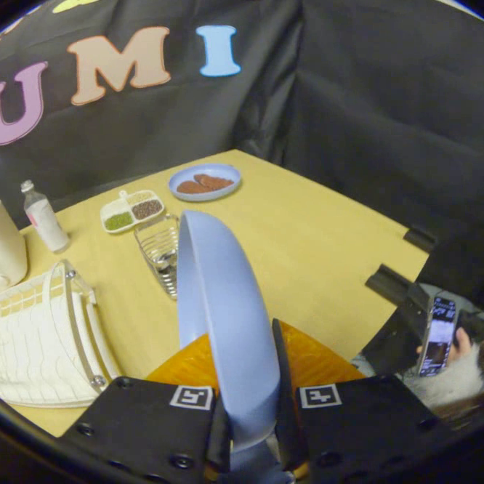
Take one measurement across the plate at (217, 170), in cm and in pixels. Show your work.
Physical size ≈ 21.3 cm
Edges: (168, 187), (241, 178)
Size in the image = sqrt((241 - 168)^2 + (187 - 178)^2) = 74 px
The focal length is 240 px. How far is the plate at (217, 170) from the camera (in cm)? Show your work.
Distance from the camera = focal length * physical size / size in the image = 240 * 21.3 / 74 = 69.1 cm
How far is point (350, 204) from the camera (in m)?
0.552
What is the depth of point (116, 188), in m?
0.686
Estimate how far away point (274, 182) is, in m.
0.670
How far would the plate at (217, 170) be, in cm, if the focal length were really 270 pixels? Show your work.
Distance from the camera = focal length * physical size / size in the image = 270 * 21.3 / 74 = 77.7 cm
